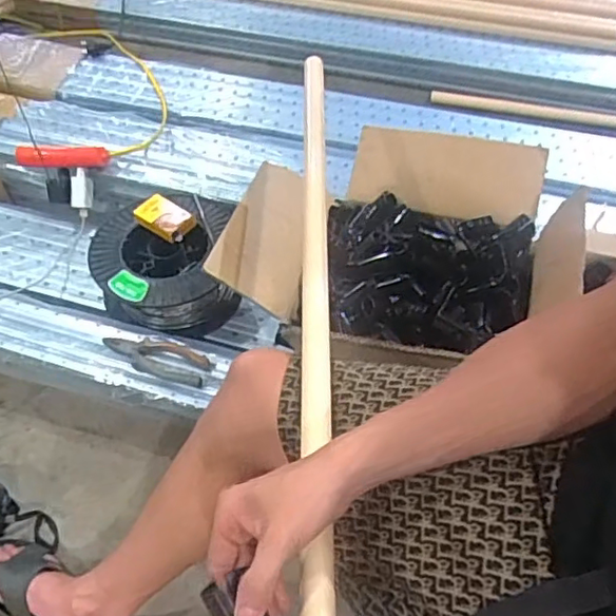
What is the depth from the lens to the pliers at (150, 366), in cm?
94.4
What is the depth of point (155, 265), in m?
1.023
